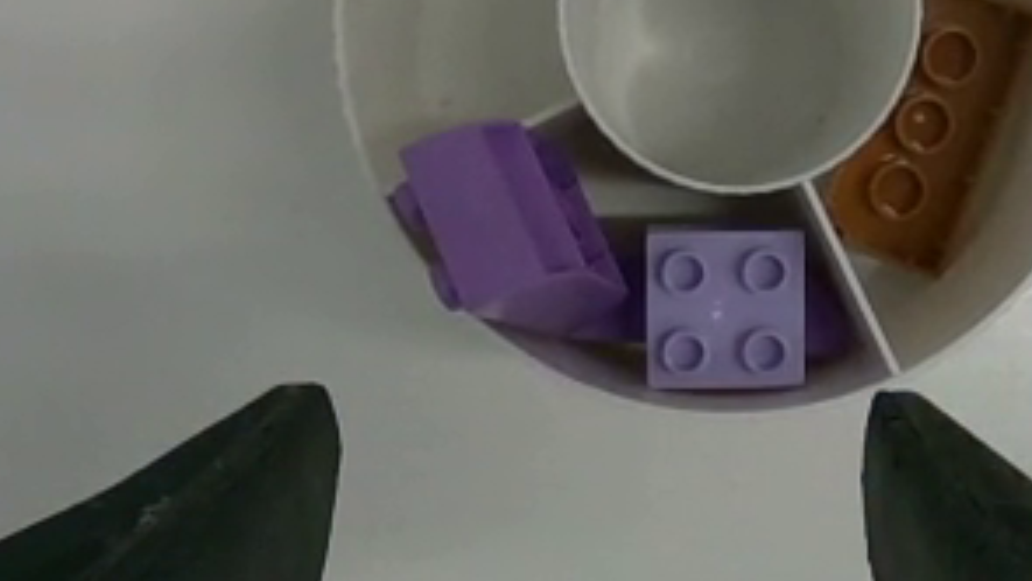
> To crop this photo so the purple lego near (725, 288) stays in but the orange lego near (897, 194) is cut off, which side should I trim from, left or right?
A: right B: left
A
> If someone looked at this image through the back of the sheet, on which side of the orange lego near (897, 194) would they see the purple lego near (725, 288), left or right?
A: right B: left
A
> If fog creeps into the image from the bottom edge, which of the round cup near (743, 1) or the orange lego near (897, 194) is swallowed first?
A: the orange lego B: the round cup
A
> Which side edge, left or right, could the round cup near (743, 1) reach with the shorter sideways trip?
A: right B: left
A
